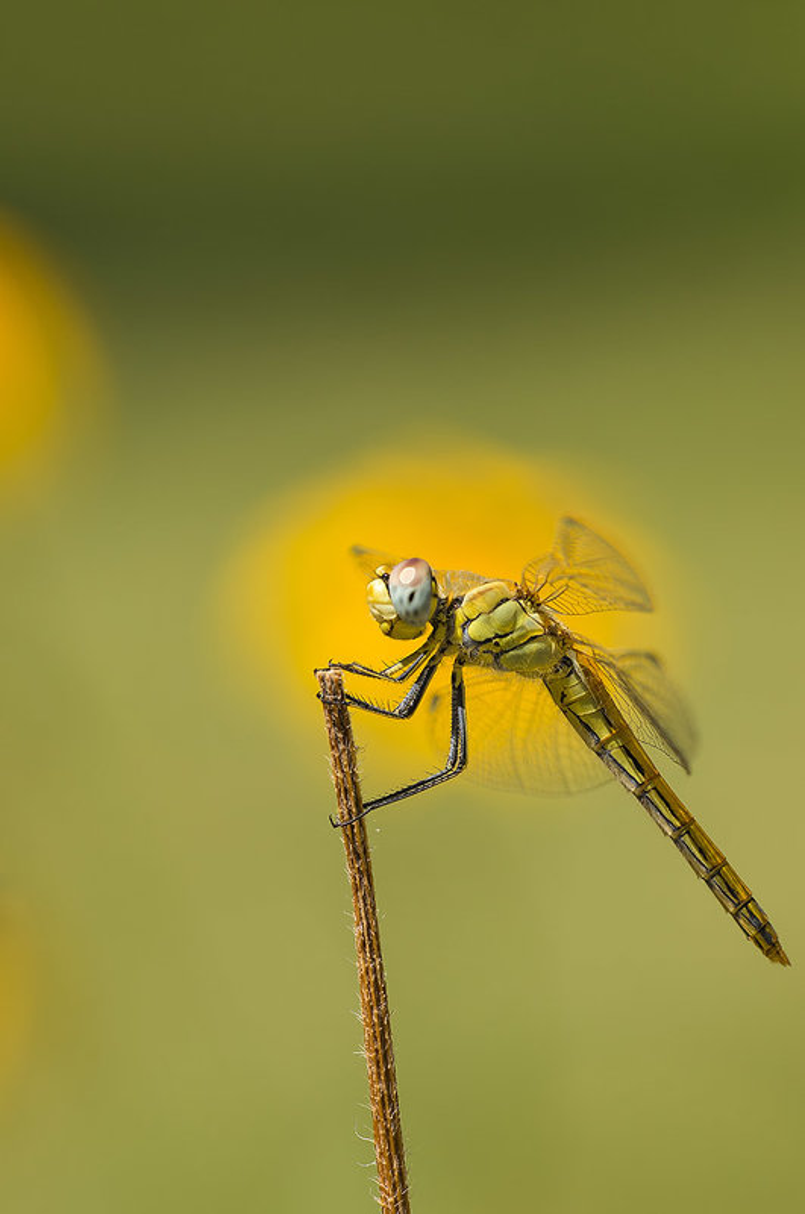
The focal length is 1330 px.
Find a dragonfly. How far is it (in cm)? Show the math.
Pixel: (545, 691)
Endpoints: (353, 550), (786, 955)
Size in pixels = √((786 - 353)² + (955 - 550)²) = 593 px
True size ≈ 3.7 cm
Distance from the camera = focal length · true size / size in pixels = 1330 · 3.7 / 593 = 8.3 cm
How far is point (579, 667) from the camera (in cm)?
8.4
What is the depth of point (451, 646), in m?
0.08
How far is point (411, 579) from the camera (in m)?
0.07
